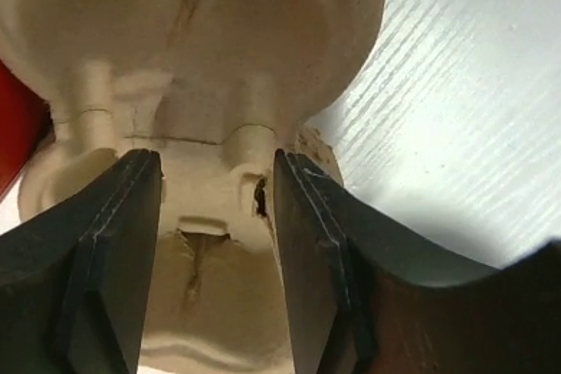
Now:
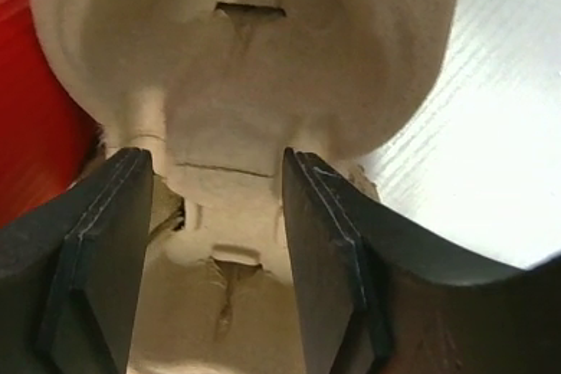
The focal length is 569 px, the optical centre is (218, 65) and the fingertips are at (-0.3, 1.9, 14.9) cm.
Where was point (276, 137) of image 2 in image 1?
[224, 104]
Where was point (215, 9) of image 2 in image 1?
out of view
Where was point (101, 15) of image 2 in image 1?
out of view
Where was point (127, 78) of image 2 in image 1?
[71, 52]
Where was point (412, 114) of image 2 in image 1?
[355, 73]
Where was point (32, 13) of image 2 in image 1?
out of view
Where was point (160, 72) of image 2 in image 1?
[105, 45]
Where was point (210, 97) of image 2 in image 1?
[157, 68]
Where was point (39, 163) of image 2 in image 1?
out of view
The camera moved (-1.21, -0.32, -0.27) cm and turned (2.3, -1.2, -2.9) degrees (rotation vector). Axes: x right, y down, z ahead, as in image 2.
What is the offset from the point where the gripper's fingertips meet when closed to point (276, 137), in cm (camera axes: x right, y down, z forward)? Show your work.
Match in image 1: (224, 104)
Lens distortion: small
Corrected for the turn = (224, 104) rotated by (-2.3, 1.2, 2.9) degrees = (233, 128)
Disparity in x = 233 - 276 = -43 px
Pixels from centre = 233 - 218 = 15 px
Depth = (focal length × move right - pixels from centre × move ahead) / disparity = (569 × (-1.21) - 15 × (-0.27)) / (-43) = (-688.49 - (-4.05)) / (-43) = -684.44 / (-43) = 15.9 cm
Right of the camera = (x - centre x) × depth / focal length = (276 - 218) × 15.9 / 569 = 1.6 cm
Down from the camera = (y - centre y) × depth / focal length = (137 - 65) × 15.9 / 569 = 2.0 cm
From the fingertips = (right, down, depth) - fingertips = (1.6, 2.0, 15.9) - (-0.3, 1.9, 14.9) = (1.9, 0.1, 1.0) cm
Between the fingers? maybe
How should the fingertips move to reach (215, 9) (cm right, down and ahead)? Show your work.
Match in image 1: out of view, so can't triangulate
Depth by eye ≈ 18.6 cm
Right of the camera = (x - centre x) × depth / focal length = (215 - 218) × 18.6 / 569 = -0.1 cm
Down from the camera = (y - centre y) × depth / focal length = (9 - 65) × 18.6 / 569 = -1.8 cm
From the fingertips = (right, down, depth) - fingertips = (-0.1, -1.8, 18.6) - (-0.3, 1.9, 14.9) = (0.2, -3.7, 3.7) cm
Between the fingers? no
